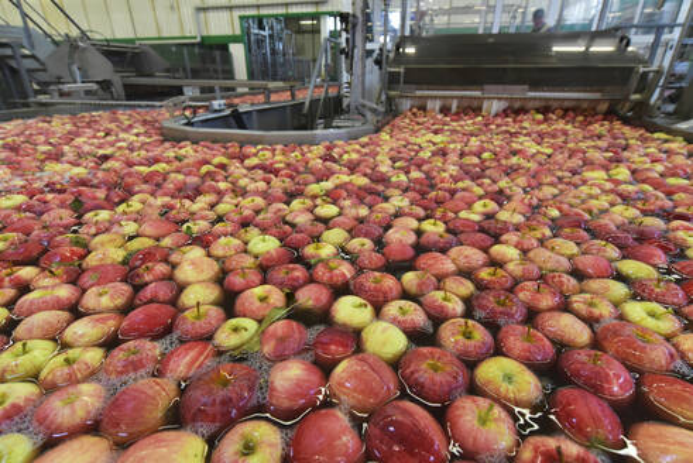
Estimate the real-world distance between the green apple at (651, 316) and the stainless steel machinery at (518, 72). 1.85m.
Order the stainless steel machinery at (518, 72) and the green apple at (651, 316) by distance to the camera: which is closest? The green apple.
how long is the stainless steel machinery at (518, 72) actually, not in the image 1.31m.
